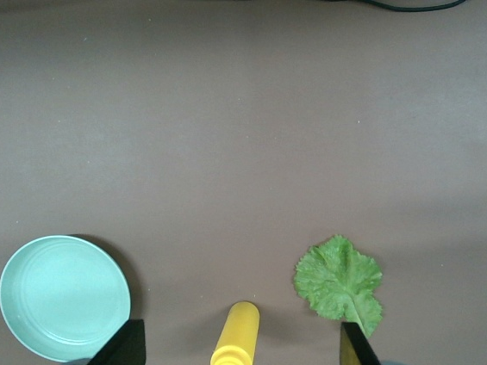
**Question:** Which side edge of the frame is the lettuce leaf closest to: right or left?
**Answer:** Right.

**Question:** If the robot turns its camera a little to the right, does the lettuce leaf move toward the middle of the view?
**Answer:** Yes.

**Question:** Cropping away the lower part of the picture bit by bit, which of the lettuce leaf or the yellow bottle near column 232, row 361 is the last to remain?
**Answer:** The lettuce leaf.

